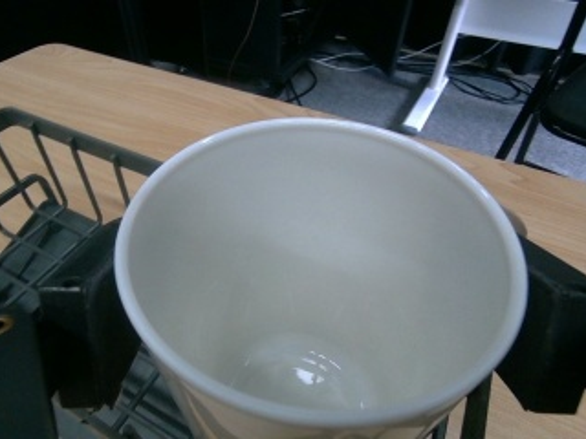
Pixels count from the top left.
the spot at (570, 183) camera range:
33.3 cm
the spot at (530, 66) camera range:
176.0 cm
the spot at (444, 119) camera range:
152.1 cm
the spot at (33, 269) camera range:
20.2 cm
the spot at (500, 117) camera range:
155.1 cm
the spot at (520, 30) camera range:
144.5 cm
